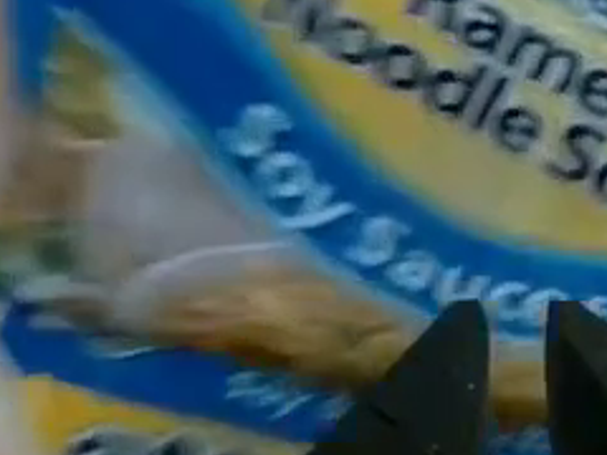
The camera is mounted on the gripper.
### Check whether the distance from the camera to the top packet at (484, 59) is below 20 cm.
yes

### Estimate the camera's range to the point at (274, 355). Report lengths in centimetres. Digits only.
14.1

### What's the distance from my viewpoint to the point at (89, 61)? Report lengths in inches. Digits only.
5.0

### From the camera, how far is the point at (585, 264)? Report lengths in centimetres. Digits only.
12.5

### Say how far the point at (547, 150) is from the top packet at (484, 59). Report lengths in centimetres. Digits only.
1.7

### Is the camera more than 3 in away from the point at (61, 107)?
yes

